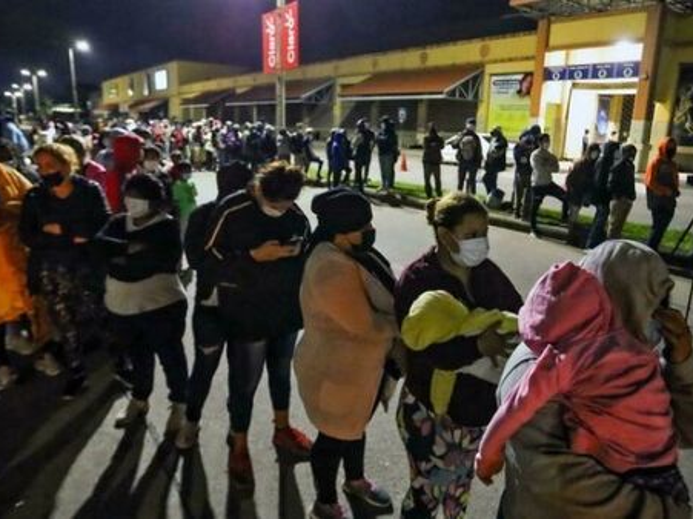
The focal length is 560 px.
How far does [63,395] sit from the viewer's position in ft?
13.4

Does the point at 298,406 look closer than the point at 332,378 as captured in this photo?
No

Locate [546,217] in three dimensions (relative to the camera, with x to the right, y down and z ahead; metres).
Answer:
(3.88, -0.82, 10.82)

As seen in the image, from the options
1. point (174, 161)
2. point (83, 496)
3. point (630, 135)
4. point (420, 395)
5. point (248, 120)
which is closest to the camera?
point (420, 395)

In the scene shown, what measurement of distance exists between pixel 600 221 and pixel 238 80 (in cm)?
4758

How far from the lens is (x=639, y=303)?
1.46m

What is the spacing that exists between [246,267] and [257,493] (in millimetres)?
1243

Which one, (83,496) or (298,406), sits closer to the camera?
(83,496)

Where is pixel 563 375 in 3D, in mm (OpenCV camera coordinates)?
(558, 299, 1434)

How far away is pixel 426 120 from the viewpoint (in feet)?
109

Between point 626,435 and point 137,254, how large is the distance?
2881mm

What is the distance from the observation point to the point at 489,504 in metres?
3.05

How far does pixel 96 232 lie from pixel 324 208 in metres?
2.31

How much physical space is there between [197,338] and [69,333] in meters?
1.38

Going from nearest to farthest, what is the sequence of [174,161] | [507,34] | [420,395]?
1. [420,395]
2. [174,161]
3. [507,34]

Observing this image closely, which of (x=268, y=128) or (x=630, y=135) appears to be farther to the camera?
(x=630, y=135)

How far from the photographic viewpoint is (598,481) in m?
1.45

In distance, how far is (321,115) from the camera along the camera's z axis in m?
41.6

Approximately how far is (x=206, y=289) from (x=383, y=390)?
48.2 inches

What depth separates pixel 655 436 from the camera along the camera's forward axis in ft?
4.83

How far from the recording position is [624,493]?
1.45 metres

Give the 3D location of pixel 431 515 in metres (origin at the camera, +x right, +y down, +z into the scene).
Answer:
(0.36, 1.09, 2.38)

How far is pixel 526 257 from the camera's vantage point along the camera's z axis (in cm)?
832
